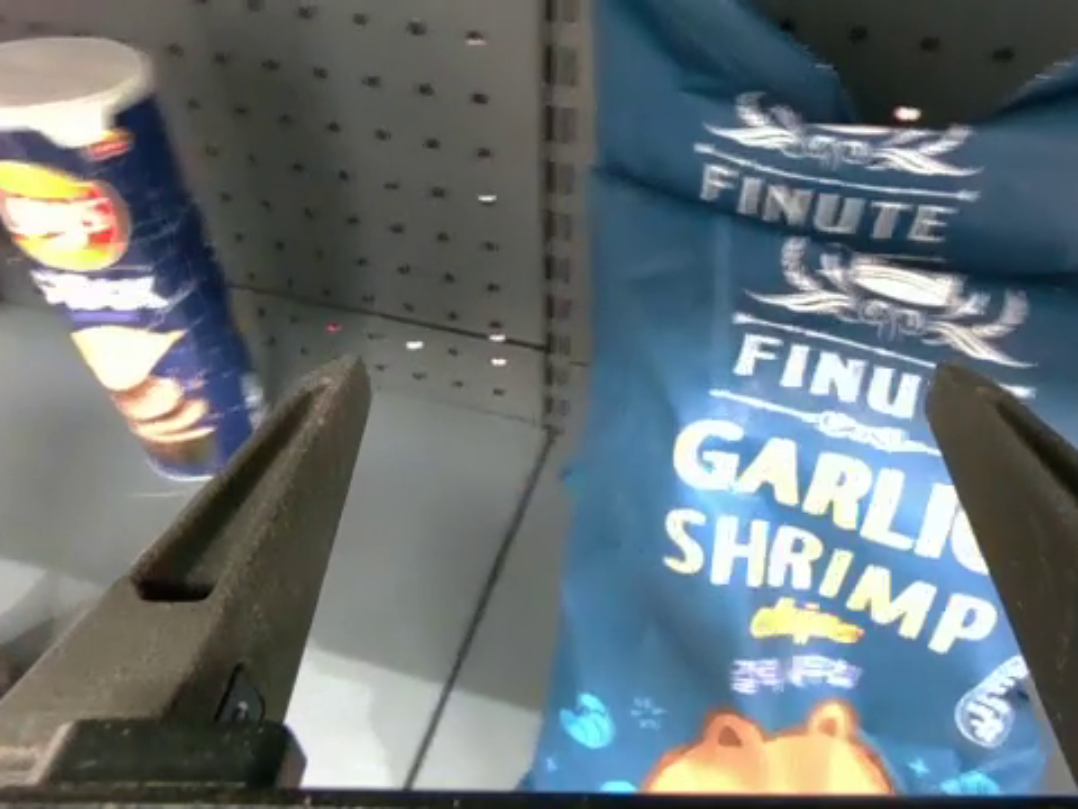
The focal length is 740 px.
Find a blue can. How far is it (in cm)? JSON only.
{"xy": [43, 100], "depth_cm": 27.1}
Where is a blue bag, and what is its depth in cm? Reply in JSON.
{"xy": [731, 131], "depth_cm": 22.5}
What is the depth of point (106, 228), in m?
0.298
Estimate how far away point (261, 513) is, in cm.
8.4
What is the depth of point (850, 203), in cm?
23.0
